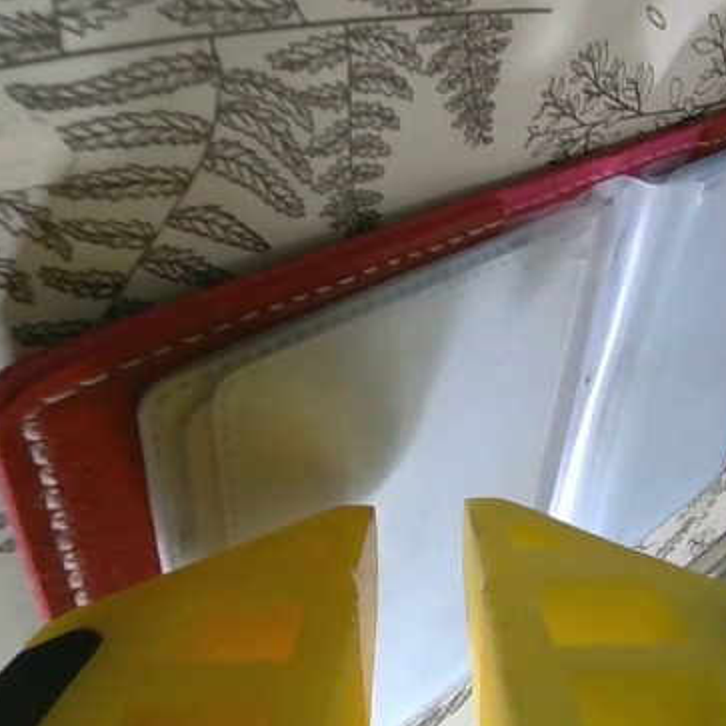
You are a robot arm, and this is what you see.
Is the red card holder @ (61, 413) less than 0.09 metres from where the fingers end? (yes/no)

Yes.

